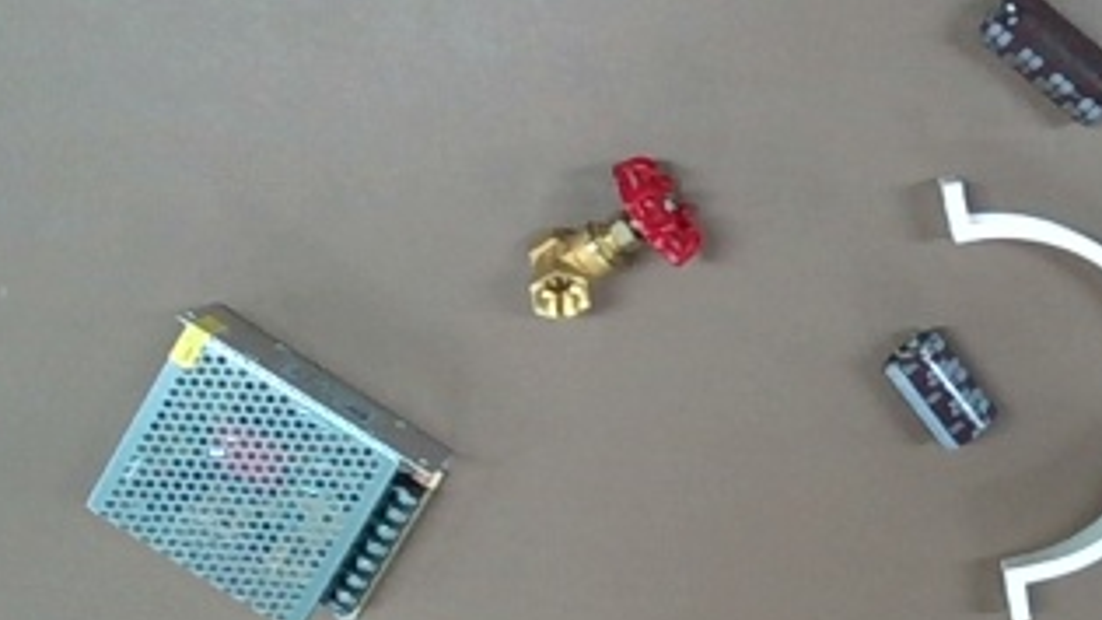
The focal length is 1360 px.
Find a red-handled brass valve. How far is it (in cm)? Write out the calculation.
Pixel: (575, 257)
Endpoints: (534, 270), (678, 200)
Size in pixels = sqrt((678 - 534)**2 + (270 - 200)**2) = 160 px
Physical size ~ 6.9 cm
Distance from the camera = focal length * physical size / size in pixels = 1360 * 6.9 / 160 = 58.6 cm
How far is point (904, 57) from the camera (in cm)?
58.9
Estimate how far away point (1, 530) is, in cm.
64.0
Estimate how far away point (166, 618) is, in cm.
64.3
